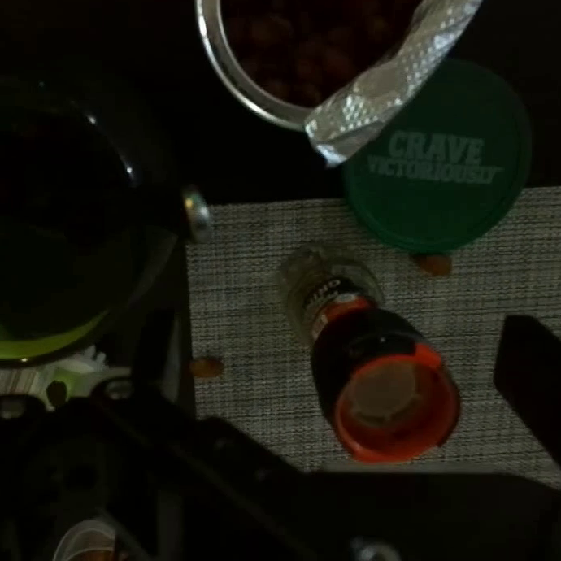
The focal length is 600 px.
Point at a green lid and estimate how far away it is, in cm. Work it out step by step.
Position in the image: (434, 180)
Edges: (378, 237), (516, 95)
Apparent size = √((516 - 378)² + (237 - 95)²) = 198 px
Real size ≈ 8.5 cm
Depth = focal length × real size / apparent size = 600 × 8.5 / 198 = 25.8 cm
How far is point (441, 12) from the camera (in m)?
0.195
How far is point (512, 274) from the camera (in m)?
0.293
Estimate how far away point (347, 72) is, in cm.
22.6
